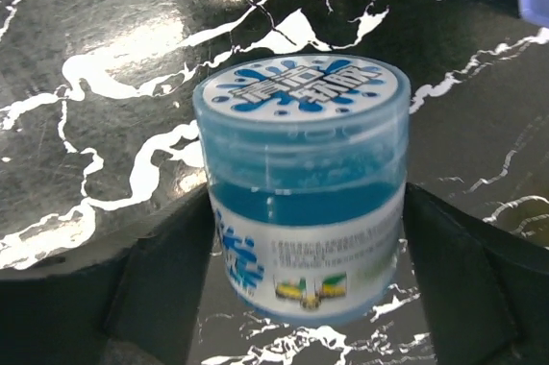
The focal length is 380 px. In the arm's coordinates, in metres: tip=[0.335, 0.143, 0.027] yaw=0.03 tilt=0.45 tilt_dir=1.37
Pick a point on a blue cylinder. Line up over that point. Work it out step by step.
Blue cylinder: at (304, 132)
Spot straight below the gripper: (306, 192)
Error right in the image ≈ -0.005 m
Error up in the image ≈ 0.045 m
Image right, in the arm's axes = (cos(yaw), sin(yaw)) = (cos(0.03), sin(0.03)) = (1.000, 0.030)
Image up, in the arm's axes = (-sin(yaw), cos(yaw)) = (-0.030, 1.000)
Move = error right × image right + error up × image up = -0.005 × (1.000, 0.030) + 0.045 × (-0.030, 1.000) = (-0.006, 0.045) m
New position = tip + move = (0.335, 0.143) + (-0.006, 0.045) = (0.329, 0.188) m
Length of the move = √((-0.006)² + 0.045²) = 0.045 m
Lined up already (within 0.02 m)? 0.045 ≥ 0.02, so no
